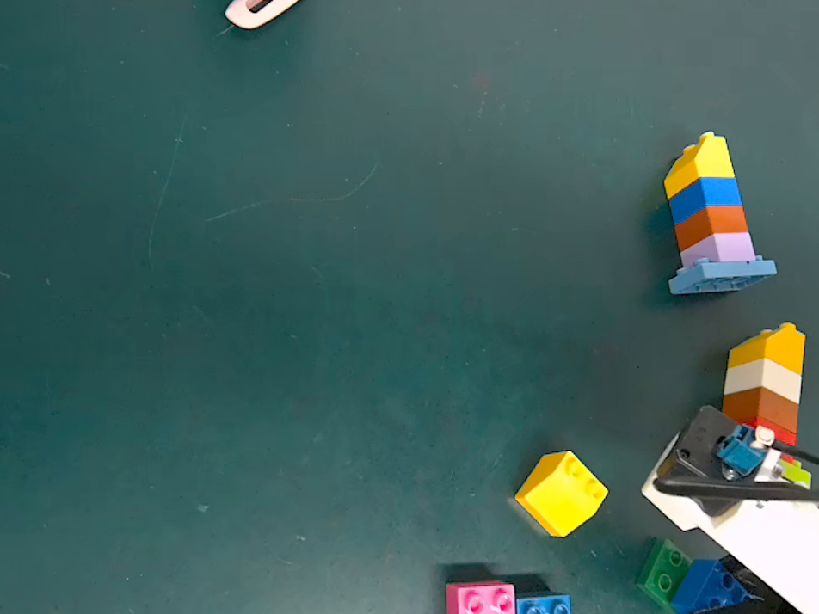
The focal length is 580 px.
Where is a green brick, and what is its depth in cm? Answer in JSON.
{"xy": [663, 574], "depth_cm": 33.6}
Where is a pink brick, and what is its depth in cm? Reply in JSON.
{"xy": [479, 602], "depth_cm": 29.4}
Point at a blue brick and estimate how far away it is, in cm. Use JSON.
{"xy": [543, 613], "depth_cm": 30.7}
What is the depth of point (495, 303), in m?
0.347
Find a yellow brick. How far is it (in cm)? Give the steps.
Location: (560, 494)
Endpoints: (535, 468), (587, 520)
Size in the image = sqrt((587 - 535)**2 + (520 - 468)**2) = 74 px
Real size ~ 3.8 cm
Depth = focal length * real size / size in the image = 580 * 3.8 / 74 = 29.8 cm
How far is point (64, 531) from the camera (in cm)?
26.0
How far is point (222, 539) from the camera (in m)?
0.278
